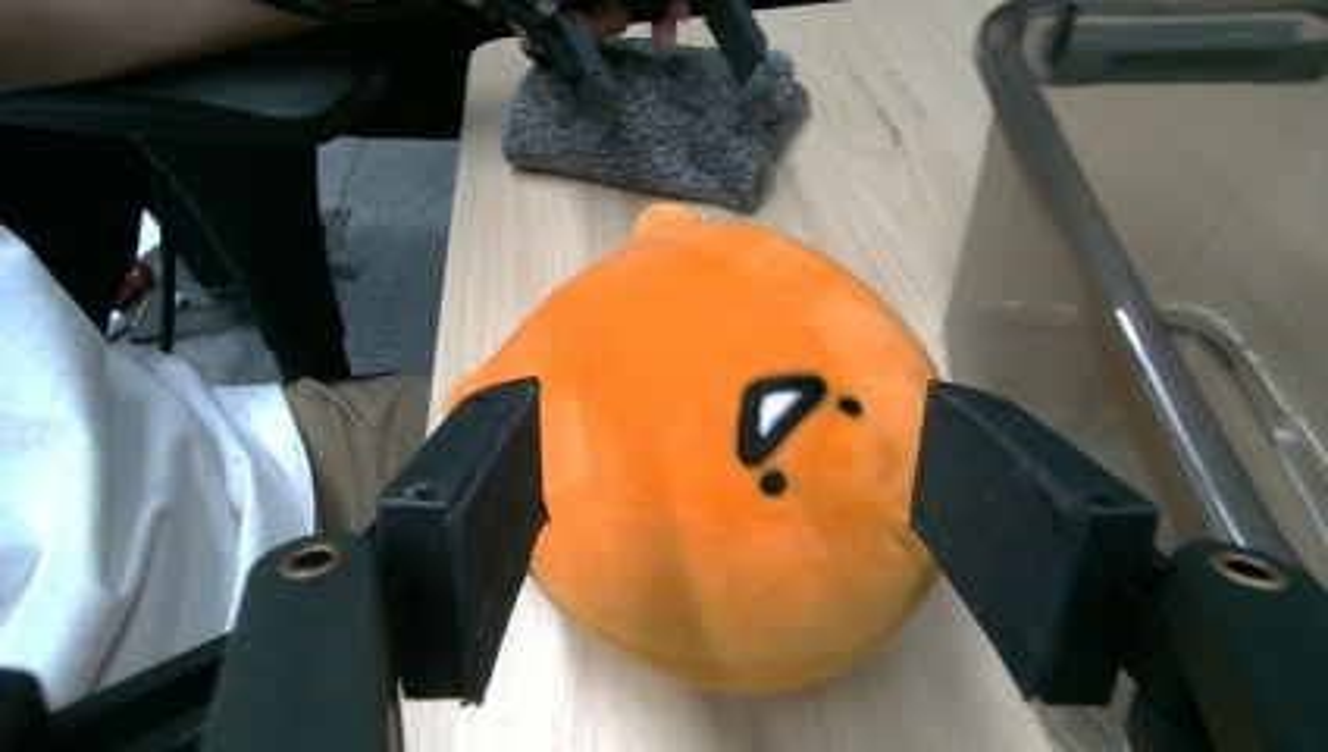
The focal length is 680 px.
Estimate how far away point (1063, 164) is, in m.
0.168
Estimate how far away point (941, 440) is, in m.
0.094
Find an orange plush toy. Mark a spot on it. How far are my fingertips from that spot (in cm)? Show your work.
Where the fingertips would meet: at (717, 415), depth ~ 11.2 cm
Orange plush toy: at (731, 368), depth ~ 16.3 cm
Forward = object depth - fingertip depth = 16.3 - 11.2 = 5.1 cm
Right of the fingertips ~ 0.7 cm
Down from the fingertips ~ -0.8 cm
Straight-line distance = sqrt(forward**2 + right**2 + down**2) = sqrt(5.1**2 + 0.7**2 + (-0.8)**2) = 5.2 cm
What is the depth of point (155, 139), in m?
0.415
